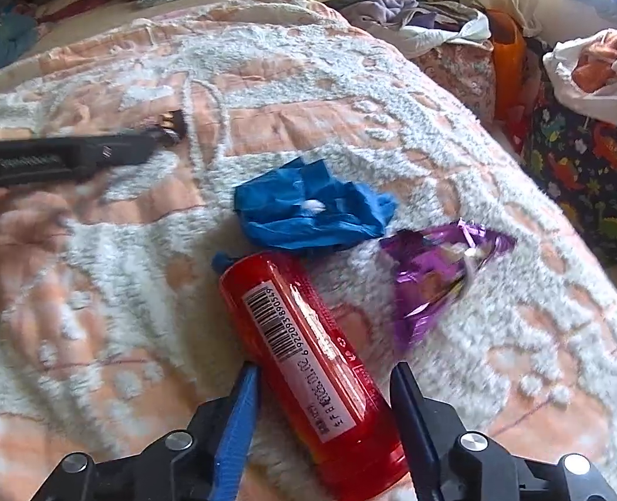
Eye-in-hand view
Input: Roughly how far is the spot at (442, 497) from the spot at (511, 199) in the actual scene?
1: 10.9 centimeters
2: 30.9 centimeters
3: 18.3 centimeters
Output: 3
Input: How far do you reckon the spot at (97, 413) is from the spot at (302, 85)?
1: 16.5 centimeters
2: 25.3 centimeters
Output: 2
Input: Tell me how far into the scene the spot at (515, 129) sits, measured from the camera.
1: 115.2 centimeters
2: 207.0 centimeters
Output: 1
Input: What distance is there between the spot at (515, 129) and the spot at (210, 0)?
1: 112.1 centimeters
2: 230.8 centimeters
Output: 1
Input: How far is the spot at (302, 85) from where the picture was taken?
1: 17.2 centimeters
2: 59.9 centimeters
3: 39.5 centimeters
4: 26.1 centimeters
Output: 4
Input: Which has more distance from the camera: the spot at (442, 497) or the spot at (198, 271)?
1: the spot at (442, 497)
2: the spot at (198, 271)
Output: 2
